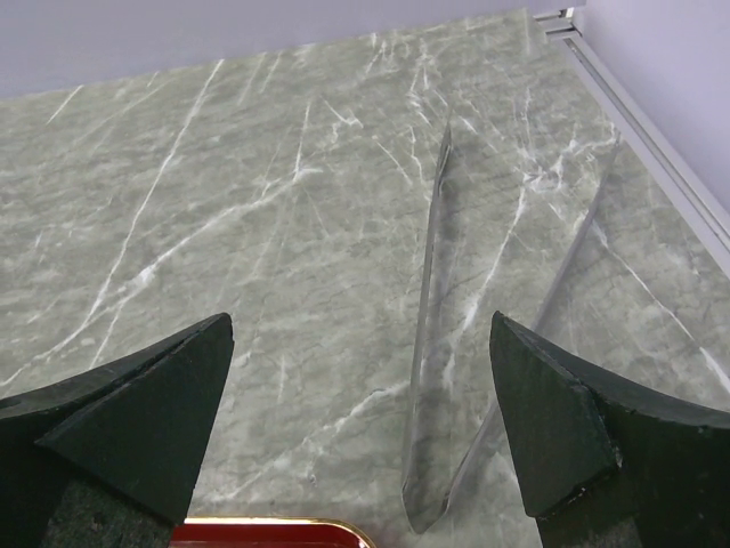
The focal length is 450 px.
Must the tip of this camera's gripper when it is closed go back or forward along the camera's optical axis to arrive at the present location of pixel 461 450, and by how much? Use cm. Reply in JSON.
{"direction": "forward", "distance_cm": 7.8}

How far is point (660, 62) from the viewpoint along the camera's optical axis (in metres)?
0.379

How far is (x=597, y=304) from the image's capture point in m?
0.266

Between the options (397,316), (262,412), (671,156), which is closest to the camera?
(262,412)

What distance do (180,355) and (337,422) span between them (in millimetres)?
144

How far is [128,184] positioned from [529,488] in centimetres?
37.4

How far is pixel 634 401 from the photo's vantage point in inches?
3.09

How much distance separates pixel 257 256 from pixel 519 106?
0.250 m

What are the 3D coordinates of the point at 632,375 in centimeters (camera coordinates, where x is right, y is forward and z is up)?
(14.0, 24.0, -5.6)

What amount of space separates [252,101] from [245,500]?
34.0 centimetres

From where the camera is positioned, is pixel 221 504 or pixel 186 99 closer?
pixel 221 504

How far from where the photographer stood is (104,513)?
0.082 m

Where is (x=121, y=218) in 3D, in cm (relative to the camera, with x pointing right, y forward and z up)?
(-19.6, 34.5, 4.1)

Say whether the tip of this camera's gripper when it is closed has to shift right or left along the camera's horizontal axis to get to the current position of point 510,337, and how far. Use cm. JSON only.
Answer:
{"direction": "right", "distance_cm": 4.4}

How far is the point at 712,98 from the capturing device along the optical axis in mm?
335

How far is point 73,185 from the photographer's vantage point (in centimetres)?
37.3

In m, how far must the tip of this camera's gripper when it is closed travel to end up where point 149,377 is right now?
0.068

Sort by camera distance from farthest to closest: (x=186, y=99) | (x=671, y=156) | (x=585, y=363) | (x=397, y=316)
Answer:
1. (x=186, y=99)
2. (x=671, y=156)
3. (x=397, y=316)
4. (x=585, y=363)

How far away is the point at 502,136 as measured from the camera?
35.8cm

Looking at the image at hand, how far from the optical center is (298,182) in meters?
0.350

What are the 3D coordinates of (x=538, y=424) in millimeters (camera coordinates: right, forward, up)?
(38, 104, -35)

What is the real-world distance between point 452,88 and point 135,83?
0.322 metres

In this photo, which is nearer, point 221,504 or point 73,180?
point 221,504

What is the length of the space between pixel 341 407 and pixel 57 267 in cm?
23.8

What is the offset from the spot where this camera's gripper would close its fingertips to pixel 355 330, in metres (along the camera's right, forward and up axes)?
(-0.006, 0.122, -0.017)

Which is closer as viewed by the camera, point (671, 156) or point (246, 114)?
point (671, 156)

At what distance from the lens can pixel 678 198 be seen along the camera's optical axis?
0.313 metres
